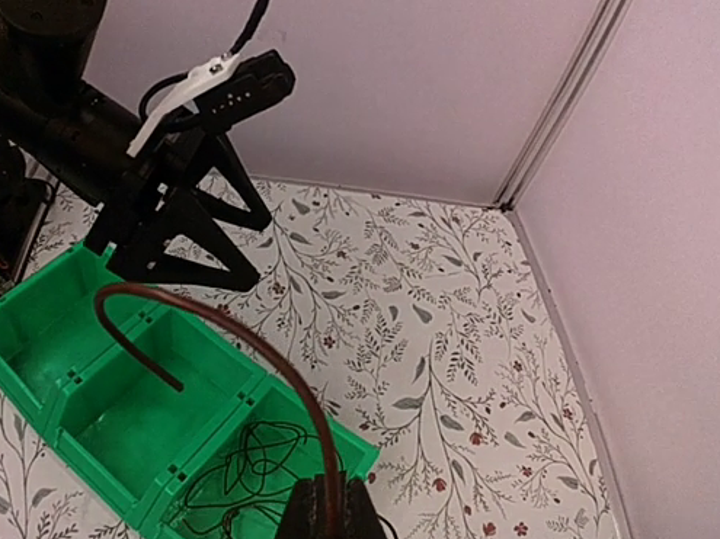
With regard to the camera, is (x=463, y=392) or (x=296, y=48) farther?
(x=296, y=48)

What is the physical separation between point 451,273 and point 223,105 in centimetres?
50.4

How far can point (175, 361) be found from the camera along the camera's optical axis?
0.484 m

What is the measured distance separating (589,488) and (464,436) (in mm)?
181

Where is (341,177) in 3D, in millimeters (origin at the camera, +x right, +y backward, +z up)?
(-30, -800, 149)

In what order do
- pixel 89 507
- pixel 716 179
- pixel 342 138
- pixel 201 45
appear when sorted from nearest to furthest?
1. pixel 89 507
2. pixel 716 179
3. pixel 201 45
4. pixel 342 138

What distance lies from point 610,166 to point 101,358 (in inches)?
25.95

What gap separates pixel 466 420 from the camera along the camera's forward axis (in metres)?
0.542

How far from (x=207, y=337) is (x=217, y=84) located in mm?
266

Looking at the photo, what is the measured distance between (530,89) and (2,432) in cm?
81.9

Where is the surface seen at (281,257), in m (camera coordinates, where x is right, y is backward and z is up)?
(-0.099, -0.622, 0.015)

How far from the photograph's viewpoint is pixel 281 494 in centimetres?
43.2

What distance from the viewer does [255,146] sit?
0.730 metres

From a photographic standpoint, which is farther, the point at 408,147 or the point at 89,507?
the point at 408,147

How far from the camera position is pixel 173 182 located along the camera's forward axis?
0.870 feet

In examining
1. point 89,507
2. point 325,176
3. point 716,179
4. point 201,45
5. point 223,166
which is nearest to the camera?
point 223,166

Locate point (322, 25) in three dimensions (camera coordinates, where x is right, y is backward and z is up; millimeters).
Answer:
(-46, -594, 319)

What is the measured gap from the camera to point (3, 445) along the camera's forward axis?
1.212 ft

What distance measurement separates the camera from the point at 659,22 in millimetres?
514

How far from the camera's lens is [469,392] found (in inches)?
22.35

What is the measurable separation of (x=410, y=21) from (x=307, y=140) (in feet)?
0.793

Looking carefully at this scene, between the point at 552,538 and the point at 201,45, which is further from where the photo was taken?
the point at 201,45

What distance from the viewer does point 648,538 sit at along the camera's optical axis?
1.561 feet
